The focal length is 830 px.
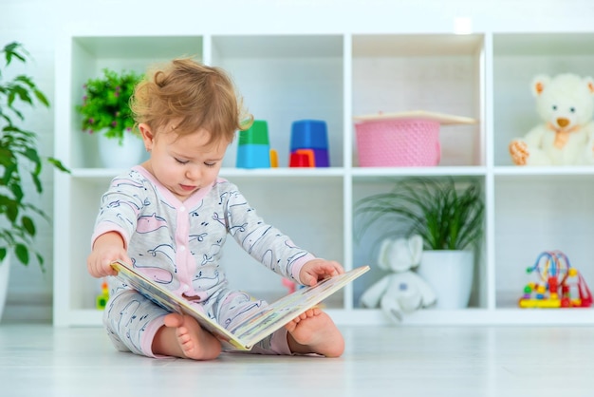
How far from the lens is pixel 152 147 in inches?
61.7

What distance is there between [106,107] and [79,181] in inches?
9.0

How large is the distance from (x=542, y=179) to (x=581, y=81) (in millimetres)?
310

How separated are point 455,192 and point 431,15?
564mm

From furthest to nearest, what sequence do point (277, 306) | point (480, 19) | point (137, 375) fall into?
point (480, 19) → point (277, 306) → point (137, 375)

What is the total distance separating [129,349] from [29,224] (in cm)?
93

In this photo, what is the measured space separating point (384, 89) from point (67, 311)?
1200 mm

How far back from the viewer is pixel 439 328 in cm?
214

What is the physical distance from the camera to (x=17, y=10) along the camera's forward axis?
275 cm

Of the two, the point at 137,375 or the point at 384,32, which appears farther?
the point at 384,32

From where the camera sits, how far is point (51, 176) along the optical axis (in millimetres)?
2670

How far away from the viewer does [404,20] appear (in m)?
2.32

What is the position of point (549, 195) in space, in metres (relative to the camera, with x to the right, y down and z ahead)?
(0.81, -0.01, 2.64)

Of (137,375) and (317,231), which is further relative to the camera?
(317,231)

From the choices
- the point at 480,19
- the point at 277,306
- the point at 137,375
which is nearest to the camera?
the point at 137,375

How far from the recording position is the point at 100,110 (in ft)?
7.78

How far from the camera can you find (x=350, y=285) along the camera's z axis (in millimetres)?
2289

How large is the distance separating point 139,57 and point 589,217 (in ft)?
5.02

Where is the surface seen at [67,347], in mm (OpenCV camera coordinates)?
(-477, 309, 1720)

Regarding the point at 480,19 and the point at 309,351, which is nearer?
the point at 309,351

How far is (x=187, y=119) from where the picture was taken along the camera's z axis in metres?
1.47

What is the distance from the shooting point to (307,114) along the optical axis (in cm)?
267

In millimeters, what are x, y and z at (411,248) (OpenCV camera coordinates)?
(325, 142, 2348)
